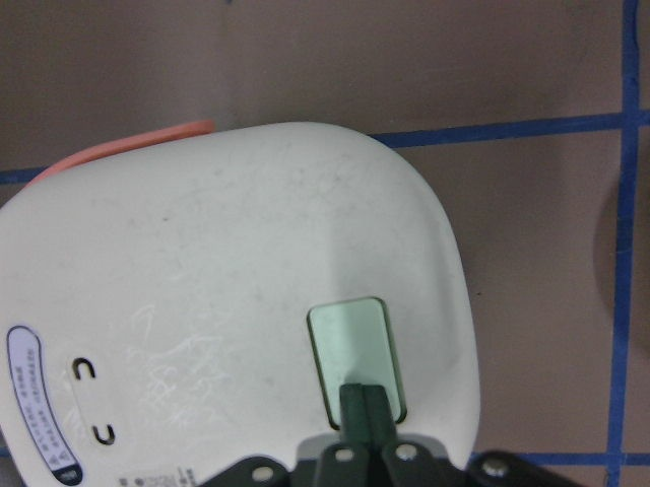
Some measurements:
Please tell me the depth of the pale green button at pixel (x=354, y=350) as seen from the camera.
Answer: 14.7 centimeters.
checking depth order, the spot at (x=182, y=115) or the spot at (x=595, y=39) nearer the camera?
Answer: The spot at (x=595, y=39).
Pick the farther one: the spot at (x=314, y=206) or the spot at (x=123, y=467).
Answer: The spot at (x=123, y=467).
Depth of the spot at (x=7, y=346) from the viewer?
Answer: 16.2 centimeters.
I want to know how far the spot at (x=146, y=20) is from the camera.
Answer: 31.6 centimeters.
